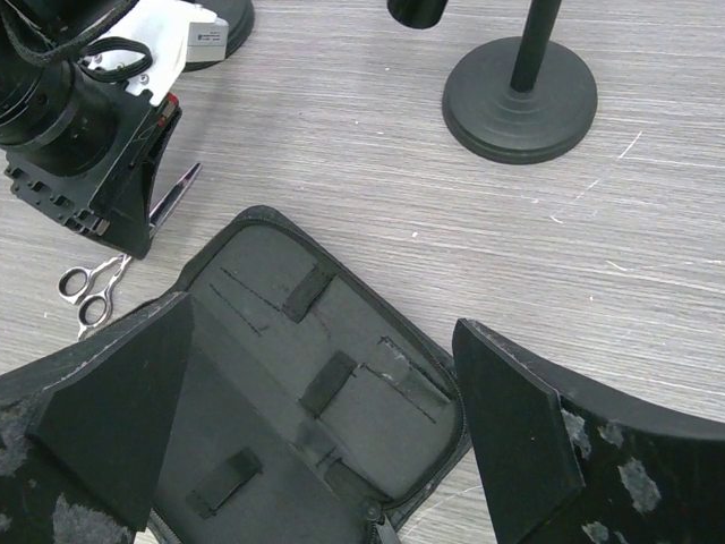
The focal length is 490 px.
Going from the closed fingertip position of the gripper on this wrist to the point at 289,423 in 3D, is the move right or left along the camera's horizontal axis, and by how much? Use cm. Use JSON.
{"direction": "left", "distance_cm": 3.1}

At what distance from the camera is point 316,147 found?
1.255 feet

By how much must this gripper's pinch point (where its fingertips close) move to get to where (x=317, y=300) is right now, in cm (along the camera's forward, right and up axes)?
(17.0, -1.5, -0.1)

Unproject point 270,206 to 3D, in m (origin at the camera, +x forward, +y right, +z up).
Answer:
(0.340, -0.065, 0.046)

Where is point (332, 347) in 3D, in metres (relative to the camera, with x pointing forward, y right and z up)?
(0.311, -0.020, -0.048)

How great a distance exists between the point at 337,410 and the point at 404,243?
0.12m

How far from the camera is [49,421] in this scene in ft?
0.24

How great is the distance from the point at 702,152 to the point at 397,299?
0.23 meters

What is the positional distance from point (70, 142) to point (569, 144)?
319 millimetres

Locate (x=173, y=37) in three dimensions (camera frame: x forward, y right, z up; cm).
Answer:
(27.3, -10.9, 13.5)

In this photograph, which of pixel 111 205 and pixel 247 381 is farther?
pixel 247 381

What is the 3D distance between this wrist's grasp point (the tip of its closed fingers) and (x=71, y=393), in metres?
0.08

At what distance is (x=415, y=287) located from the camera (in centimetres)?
33.4

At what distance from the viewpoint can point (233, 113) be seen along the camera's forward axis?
403 millimetres

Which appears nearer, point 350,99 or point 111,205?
point 111,205

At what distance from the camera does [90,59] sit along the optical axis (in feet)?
0.90

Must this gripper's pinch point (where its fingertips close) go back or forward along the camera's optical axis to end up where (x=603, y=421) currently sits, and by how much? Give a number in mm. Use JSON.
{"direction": "back", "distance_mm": 75}

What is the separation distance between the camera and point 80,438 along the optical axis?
83 mm

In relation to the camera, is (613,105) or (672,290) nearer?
(672,290)

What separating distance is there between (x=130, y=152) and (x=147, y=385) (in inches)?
7.76

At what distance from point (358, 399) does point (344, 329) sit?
1.74 inches

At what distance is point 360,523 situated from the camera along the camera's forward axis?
0.28 m

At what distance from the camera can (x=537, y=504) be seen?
0.09 metres

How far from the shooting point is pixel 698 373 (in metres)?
0.30

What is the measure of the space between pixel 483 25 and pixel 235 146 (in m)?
0.23

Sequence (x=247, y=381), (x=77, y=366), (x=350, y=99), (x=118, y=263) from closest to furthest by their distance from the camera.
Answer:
1. (x=77, y=366)
2. (x=247, y=381)
3. (x=118, y=263)
4. (x=350, y=99)

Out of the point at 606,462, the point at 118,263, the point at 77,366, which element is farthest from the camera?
the point at 118,263
